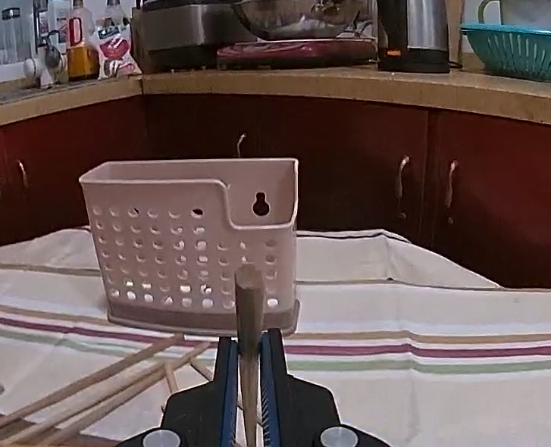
### What's the camera depth reading for point 42,274? Report lengths in cm. Round it.
52 centimetres

### Compute the depth of the striped cloth at 508,407 in camera coordinates. Report lengths in cm. Round it.
30 centimetres

### Point 147,126 farther than point 214,316 by? Report lengths in cm. Round it.
71 centimetres

### Can you see whether point 113,37 or point 489,38 is farther from the camera?
point 113,37

### If I drew a straight line from point 147,126 to point 208,262, how long would it be? Report lengths in cm. Round it.
82 centimetres

### Give me the depth of point 205,236. Report lengths in cm. Round it.
37 centimetres

